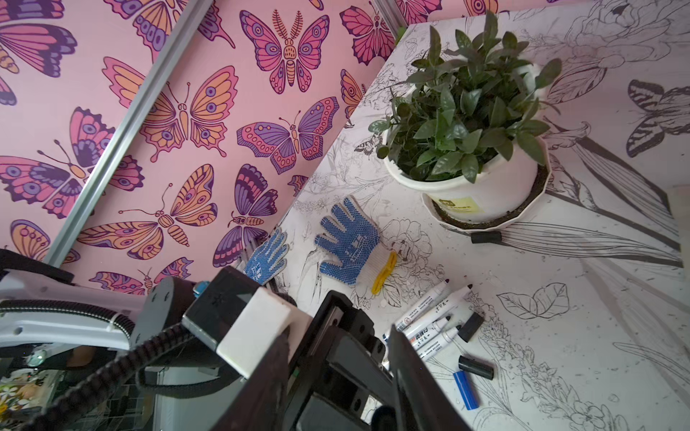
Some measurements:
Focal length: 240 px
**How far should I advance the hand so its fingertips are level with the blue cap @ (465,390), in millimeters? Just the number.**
97

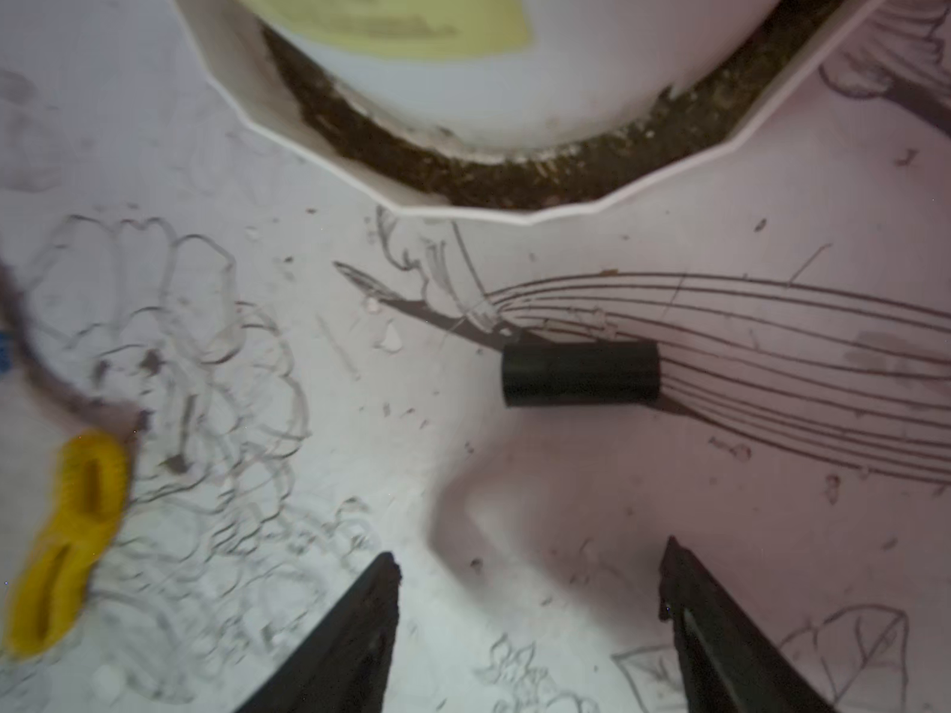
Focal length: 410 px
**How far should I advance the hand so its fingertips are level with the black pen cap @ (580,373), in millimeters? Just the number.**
15

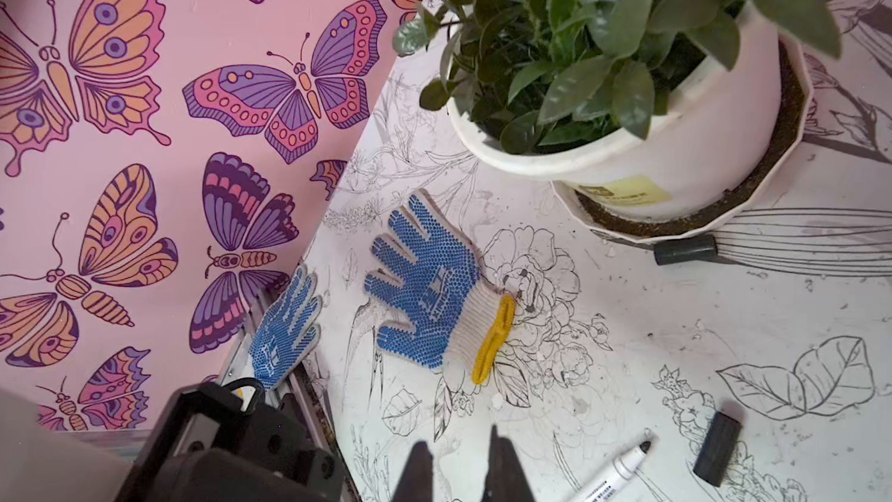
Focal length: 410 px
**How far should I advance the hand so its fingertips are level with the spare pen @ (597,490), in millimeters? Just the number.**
100

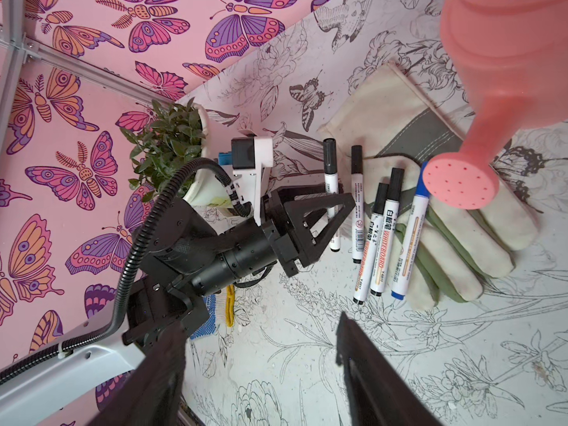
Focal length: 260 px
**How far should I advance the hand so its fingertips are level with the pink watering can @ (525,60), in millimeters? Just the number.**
111

